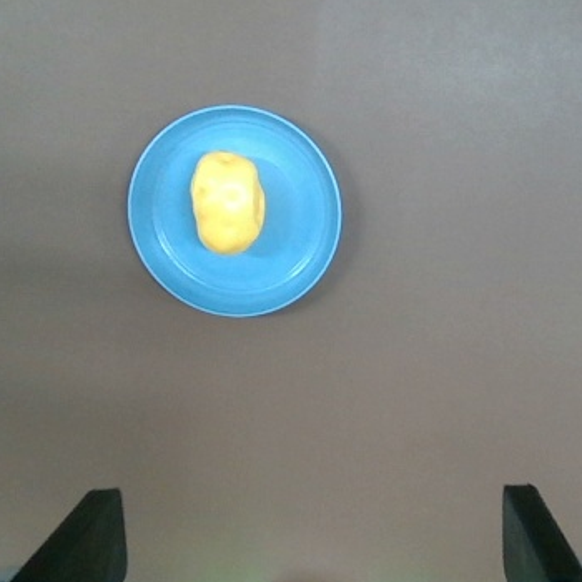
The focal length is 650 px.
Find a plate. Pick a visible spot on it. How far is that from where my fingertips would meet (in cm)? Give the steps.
Where the fingertips would meet: pixel (313, 498), depth ≈ 16.4 cm
Plate: pixel (258, 281), depth ≈ 62.2 cm
Forward = object depth − fingertip depth = 62.2 − 16.4 = 45.8 cm
Right of the fingertips ≈ -8.3 cm
Down from the fingertips ≈ -4.2 cm
Straight-line distance = √(forward² + right² + down²) = √(45.8² + (-8.3)² + (-4.2)²) = 46.7 cm
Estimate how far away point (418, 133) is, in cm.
59.9
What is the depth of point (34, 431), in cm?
66.6
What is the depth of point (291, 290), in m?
0.614
